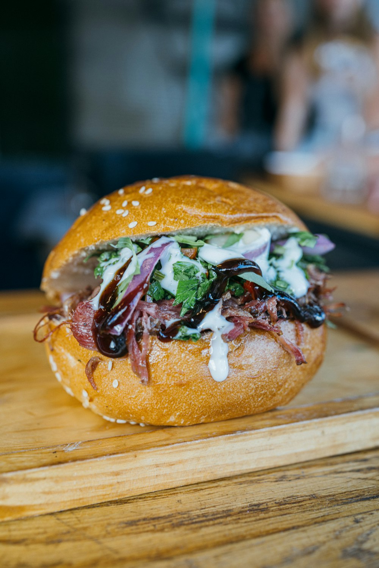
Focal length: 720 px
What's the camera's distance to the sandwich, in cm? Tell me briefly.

The sandwich is at a depth of 26.8cm.

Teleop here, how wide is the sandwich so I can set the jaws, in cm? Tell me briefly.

Width-wise, the sandwich comes in at 11.1cm.

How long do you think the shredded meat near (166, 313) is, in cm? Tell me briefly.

The length of the shredded meat near (166, 313) is about 11.9cm.

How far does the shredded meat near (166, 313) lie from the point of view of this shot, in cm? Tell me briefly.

Looking through the camera, the shredded meat near (166, 313) is about 27.1cm away.

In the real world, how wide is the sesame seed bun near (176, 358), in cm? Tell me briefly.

Measured across, the sesame seed bun near (176, 358) comes to 11.0cm.

